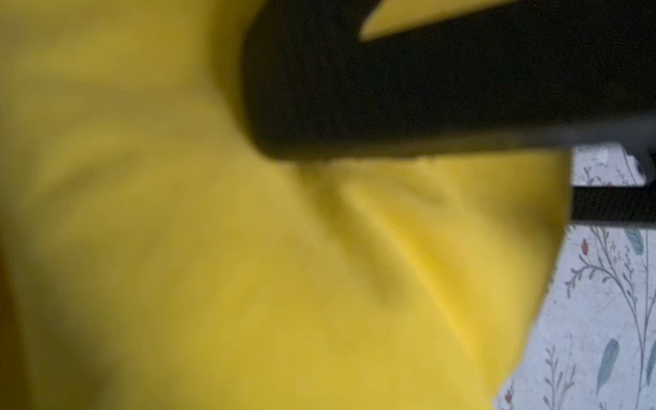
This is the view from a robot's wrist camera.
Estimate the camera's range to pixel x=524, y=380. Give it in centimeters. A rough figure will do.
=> about 15 centimeters
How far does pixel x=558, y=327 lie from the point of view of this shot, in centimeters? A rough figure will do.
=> about 16 centimeters
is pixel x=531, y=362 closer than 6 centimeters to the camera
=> no
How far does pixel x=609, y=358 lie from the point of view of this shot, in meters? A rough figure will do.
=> about 0.18 meters
